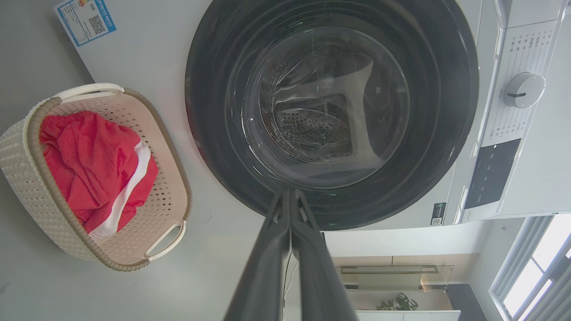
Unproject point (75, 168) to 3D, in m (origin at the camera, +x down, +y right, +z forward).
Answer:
(0.012, -0.287, 0.287)

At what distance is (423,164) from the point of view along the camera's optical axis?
0.343m

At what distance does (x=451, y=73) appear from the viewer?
283 millimetres

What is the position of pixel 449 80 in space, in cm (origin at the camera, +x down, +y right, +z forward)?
(-10.7, 22.0, 28.7)

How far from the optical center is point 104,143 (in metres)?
0.299

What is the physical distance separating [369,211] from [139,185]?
389mm

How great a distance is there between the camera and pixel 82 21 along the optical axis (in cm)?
28.3

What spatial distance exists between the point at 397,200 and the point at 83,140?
1.595ft

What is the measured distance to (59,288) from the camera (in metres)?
0.356

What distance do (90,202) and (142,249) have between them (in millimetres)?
121

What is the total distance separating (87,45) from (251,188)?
1.098ft

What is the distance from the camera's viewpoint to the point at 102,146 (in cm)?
29.9

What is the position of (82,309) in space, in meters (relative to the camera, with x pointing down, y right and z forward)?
(0.282, -0.381, 0.387)

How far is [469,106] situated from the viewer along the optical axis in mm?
293

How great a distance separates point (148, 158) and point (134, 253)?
0.160 metres

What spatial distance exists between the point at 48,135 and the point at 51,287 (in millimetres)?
264

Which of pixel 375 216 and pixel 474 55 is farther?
pixel 375 216

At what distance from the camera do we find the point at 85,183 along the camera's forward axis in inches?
11.42

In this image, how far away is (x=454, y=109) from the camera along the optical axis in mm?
299
